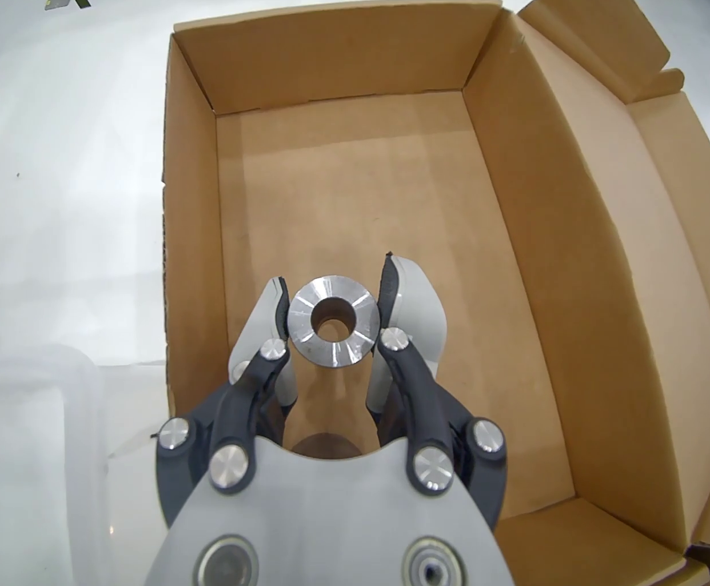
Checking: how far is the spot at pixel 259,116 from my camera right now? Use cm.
19.7 centimetres

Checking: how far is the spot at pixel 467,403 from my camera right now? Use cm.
17.1 centimetres

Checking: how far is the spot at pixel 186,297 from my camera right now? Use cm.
12.5 centimetres

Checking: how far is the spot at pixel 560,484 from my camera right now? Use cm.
16.6 centimetres

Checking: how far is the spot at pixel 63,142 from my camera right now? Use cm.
19.1 centimetres

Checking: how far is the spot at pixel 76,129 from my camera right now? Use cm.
19.3 centimetres

